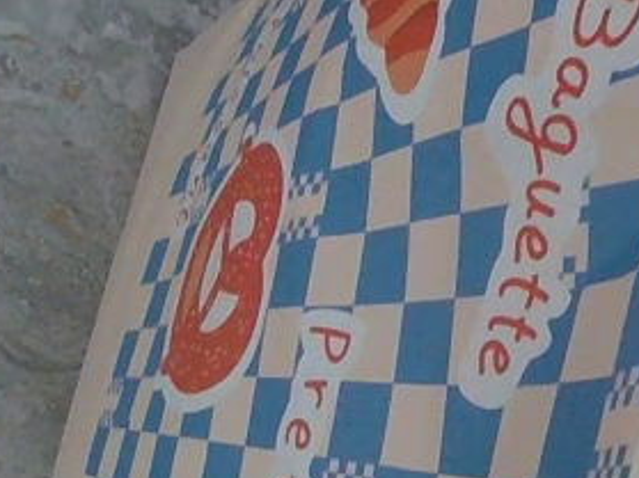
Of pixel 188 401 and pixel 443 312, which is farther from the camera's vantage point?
pixel 188 401

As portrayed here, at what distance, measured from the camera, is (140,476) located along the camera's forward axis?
0.188m

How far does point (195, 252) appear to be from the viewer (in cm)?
19.8

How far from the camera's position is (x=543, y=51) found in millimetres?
99

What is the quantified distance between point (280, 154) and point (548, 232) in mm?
79

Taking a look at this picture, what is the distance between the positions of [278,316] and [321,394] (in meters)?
0.022

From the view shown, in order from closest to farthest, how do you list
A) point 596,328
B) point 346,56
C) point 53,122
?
point 596,328, point 346,56, point 53,122

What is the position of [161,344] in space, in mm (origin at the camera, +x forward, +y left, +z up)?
(202, 33, -23)

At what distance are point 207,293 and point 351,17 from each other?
60mm

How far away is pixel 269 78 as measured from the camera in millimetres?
189

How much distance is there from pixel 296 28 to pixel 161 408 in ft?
0.262

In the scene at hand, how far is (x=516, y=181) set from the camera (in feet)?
0.322

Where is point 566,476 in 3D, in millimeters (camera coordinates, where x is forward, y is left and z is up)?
(80, -23, -22)

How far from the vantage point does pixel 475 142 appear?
0.350ft

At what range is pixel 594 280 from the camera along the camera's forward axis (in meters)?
0.084

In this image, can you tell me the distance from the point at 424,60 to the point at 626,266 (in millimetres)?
51

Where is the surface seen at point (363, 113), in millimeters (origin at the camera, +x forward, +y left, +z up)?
(136, -7, 18)

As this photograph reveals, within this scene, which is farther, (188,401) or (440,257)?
(188,401)

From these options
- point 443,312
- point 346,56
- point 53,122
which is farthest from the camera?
point 53,122

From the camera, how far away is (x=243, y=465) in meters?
0.142

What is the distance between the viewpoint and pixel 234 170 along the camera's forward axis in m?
0.187

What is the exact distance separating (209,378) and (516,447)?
8.7 cm

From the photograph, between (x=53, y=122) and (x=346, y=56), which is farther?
(x=53, y=122)
